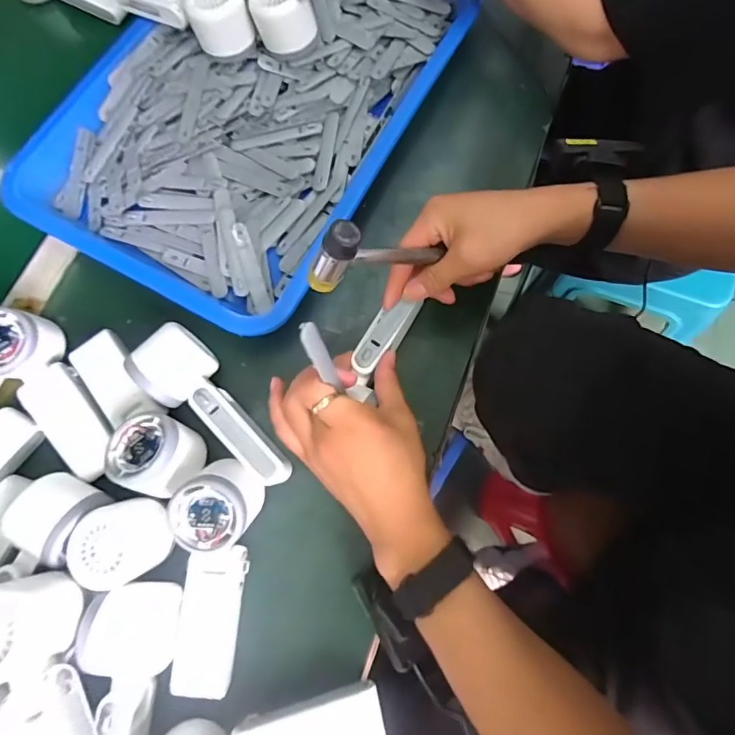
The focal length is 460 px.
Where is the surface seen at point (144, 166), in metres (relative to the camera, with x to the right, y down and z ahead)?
(-0.226, -0.209, 0.483)

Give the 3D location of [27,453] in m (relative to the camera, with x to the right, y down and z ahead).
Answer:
(-0.293, 0.072, 0.441)

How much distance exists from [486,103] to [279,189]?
0.795 feet

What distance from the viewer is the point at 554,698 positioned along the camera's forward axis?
293 millimetres

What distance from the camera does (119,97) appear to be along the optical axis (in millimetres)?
500

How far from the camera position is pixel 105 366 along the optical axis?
17.36 inches

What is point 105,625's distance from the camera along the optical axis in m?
0.38

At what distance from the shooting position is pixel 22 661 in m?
0.34

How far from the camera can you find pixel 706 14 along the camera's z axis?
1.125 feet

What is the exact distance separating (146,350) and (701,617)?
0.47m

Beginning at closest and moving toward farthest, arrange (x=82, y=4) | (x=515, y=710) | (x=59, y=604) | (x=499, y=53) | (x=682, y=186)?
1. (x=515, y=710)
2. (x=682, y=186)
3. (x=59, y=604)
4. (x=499, y=53)
5. (x=82, y=4)

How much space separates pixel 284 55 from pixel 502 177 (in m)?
0.27

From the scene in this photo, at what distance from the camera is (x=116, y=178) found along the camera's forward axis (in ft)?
1.60

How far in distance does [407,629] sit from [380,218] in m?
0.36

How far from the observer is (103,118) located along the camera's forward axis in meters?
0.50

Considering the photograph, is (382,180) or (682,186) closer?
(682,186)

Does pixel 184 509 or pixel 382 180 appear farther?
pixel 382 180

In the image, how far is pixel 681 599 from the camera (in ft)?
1.20

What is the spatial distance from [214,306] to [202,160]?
0.17 m

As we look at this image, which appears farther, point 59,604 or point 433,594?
point 59,604

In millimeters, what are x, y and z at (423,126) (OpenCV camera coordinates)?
(62, -260, 475)

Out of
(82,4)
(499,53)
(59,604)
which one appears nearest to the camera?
(59,604)

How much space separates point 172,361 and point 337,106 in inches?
12.09
